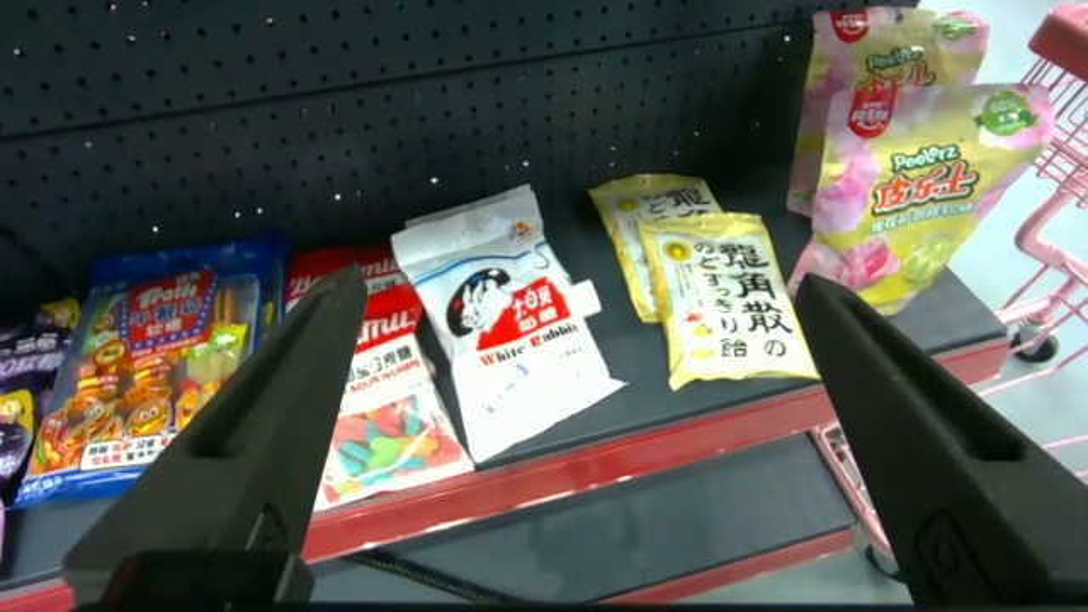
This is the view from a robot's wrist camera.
Please say whether the white candy bag at pixel <478, 262> appears left or right of the yellow lozenge packet in the photo.
1: right
2: left
-> 2
Is the yellow lozenge packet narrow enough to fit in a gripper that opens to 7.5 cm?
1: Yes
2: No
-> 2
If the fingers spread to 8 cm, is the white candy bag at pixel <478, 262> too wide for them?
1: Yes
2: No
-> 1
